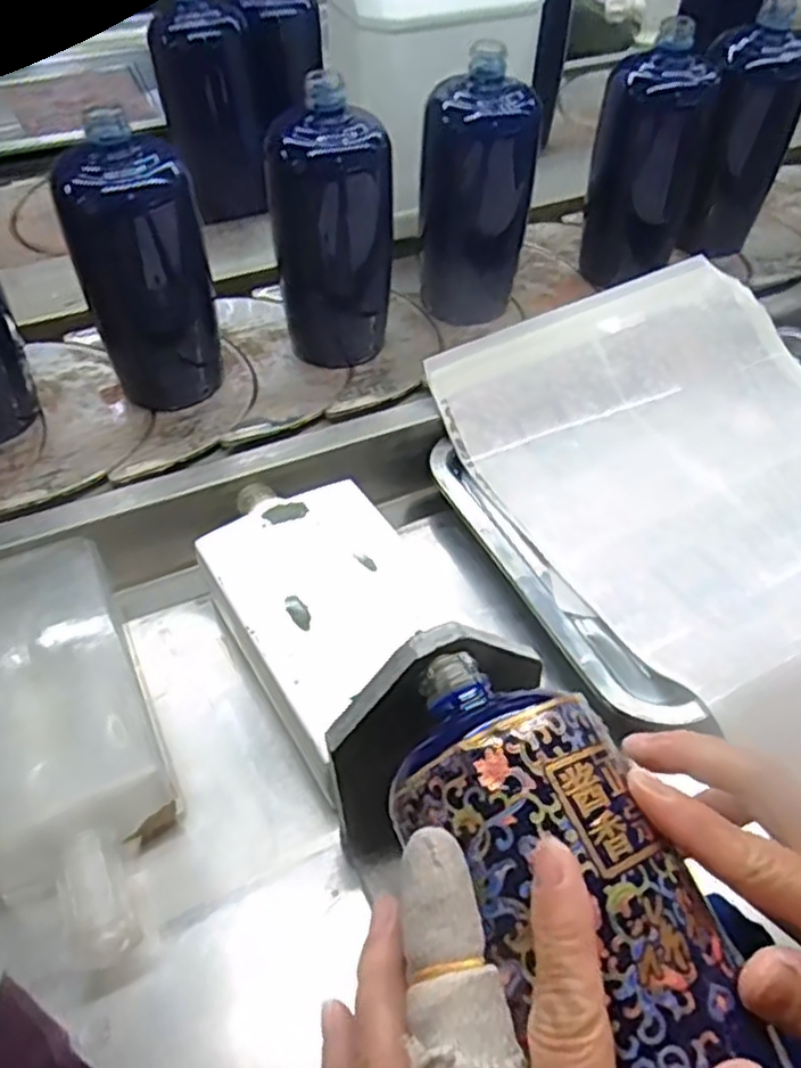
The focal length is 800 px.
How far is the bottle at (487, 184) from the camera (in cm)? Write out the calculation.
Opposite edges: (489, 40), (466, 327)
Actual size ≈ 21.8 cm
Size in pixels = √((489 − 466)² + (327 − 40)²) = 288 px
Depth = focal length × actual size / size in pixels = 800 × 21.8 / 288 = 60.6 cm
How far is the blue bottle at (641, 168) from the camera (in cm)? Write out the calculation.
Opposite edges: (678, 15), (610, 287)
Actual size ≈ 22.8 cm
Size in pixels = √((678 − 610)² + (287 − 15)²) = 280 px
Depth = focal length × actual size / size in pixels = 800 × 22.8 / 280 = 65.1 cm
